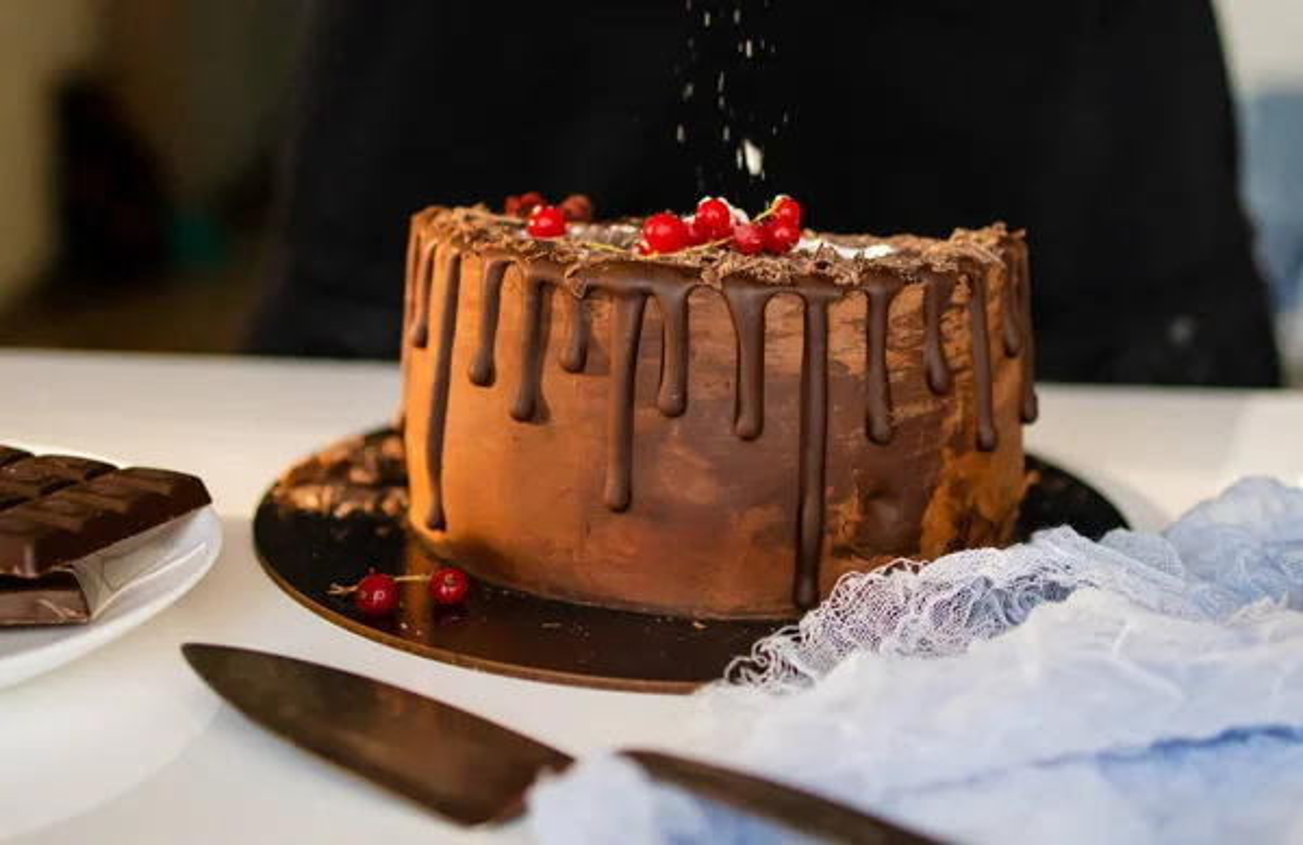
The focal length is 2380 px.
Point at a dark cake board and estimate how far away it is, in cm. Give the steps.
Location: (522, 624)
Edge pixels: (268, 572), (1121, 526)
Apparent size = sqrt((1121 - 268)^2 + (572 - 526)^2) = 854 px
Actual size ≈ 24.4 cm
Depth = focal length * actual size / apparent size = 2380 * 24.4 / 854 = 68.0 cm
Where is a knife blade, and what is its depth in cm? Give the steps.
Location: (385, 730)
Edge pixels: (181, 648), (528, 787)
Apparent size = sqrt((528 - 181)^2 + (787 - 648)^2) = 374 px
Actual size ≈ 9.1 cm
Depth = focal length * actual size / apparent size = 2380 * 9.1 / 374 = 57.9 cm
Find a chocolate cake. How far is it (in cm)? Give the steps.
Location: (709, 407)
Edge pixels: (400, 415), (1034, 407)
Apparent size = sqrt((1034 - 400)^2 + (415 - 407)^2) = 634 px
Actual size ≈ 18.1 cm
Depth = focal length * actual size / apparent size = 2380 * 18.1 / 634 = 67.9 cm
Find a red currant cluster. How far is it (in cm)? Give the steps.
Location: (724, 229)
Edge pixels: (639, 237), (800, 224)
Apparent size = sqrt((800 - 639)^2 + (237 - 224)^2) = 162 px
Actual size ≈ 4.7 cm
Depth = focal length * actual size / apparent size = 2380 * 4.7 / 162 = 69.0 cm
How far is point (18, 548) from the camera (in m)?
0.601
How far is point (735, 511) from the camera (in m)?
0.673
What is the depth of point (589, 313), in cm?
66.8
